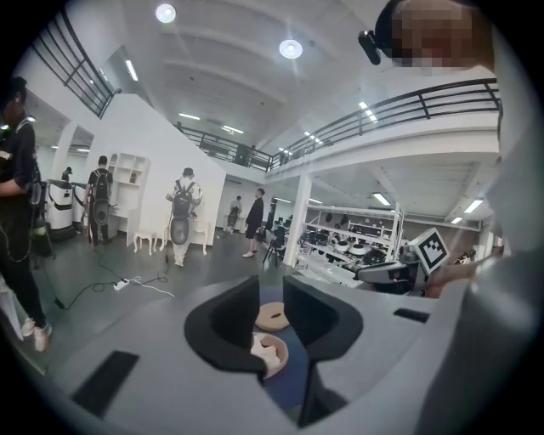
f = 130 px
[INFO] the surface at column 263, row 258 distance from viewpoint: 3.39 m.
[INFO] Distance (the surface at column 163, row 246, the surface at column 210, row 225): 1.22 m.
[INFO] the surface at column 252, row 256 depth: 3.40 m.
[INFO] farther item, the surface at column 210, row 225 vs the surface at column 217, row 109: The surface at column 217, row 109.
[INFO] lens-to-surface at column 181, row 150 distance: 2.52 m.
